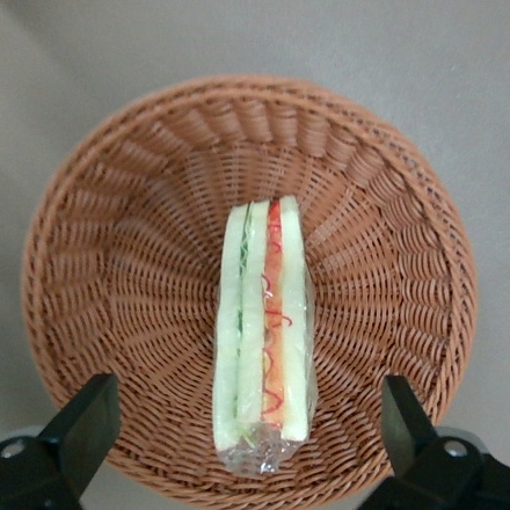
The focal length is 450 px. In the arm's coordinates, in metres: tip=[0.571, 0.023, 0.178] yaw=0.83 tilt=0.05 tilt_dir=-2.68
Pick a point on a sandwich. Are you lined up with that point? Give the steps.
Sandwich: at (262, 335)
Going straight down, the gripper lands at: (271, 310)
Error right in the picture ≈ -0.005 m
Error up in the picture ≈ -0.012 m
Picture right, in the arm's axes = (cos(yaw), sin(yaw)) = (cos(0.83), sin(0.83)) = (0.675, 0.738)
Picture up, in the arm's axes = (-sin(yaw), cos(yaw)) = (-0.738, 0.675)
Move = error right × picture right + error up × picture up = -0.005 × (0.675, 0.738) + (-0.012) × (-0.738, 0.675) = (0.005, -0.012) m
Goal = tip + move = (0.571, 0.023) + (0.005, -0.012) = (0.576, 0.011) m
Length of the move = √(0.005² + (-0.012)²) = 0.013 m
Lined up (within 0.02 m)? 0.013 < 0.02, so yes
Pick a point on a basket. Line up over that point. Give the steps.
Basket: at (122, 300)
Going straight down, the gripper lands at: (271, 310)
Error right in the picture ≈ -0.117 m
Error up in the picture ≈ -0.017 m, after correcting for the viewing angle (in raw pixels, the point is above the landing spot)
Picture right, in the arm's axes = (cos(yaw), sin(yaw)) = (cos(0.83), sin(0.83)) = (0.675, 0.738)
Picture up, in the arm's axes = (-sin(yaw), cos(yaw)) = (-0.738, 0.675)
Move = error right × picture right + error up × picture up = -0.117 × (0.675, 0.738) + (-0.017) × (-0.738, 0.675) = (-0.066, -0.098) m
Goal = tip + move = (0.571, 0.023) + (-0.066, -0.098) = (0.505, -0.075) m
Length of the move = √((-0.066)² + (-0.098)²) = 0.118 m
Lined up already (within 0.02 m)? 0.118 ≥ 0.02, so no
